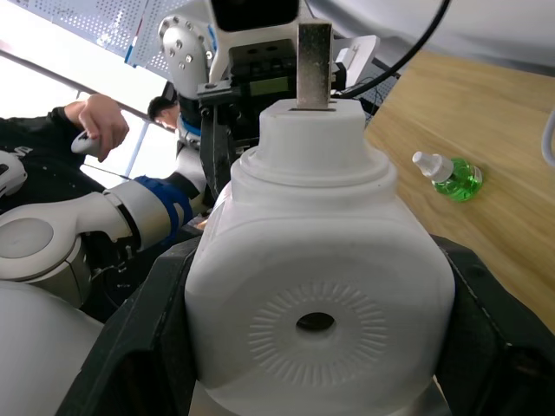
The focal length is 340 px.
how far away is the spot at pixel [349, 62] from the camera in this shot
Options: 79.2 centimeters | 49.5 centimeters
79.2 centimeters
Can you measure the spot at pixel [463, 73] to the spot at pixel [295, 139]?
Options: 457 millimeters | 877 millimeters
457 millimeters
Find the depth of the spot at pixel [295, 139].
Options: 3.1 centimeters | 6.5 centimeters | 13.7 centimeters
6.5 centimeters
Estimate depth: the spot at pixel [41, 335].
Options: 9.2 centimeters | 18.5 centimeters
18.5 centimeters
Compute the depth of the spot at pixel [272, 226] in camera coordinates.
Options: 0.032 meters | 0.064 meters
0.064 meters
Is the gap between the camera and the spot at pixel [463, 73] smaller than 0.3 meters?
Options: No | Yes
No
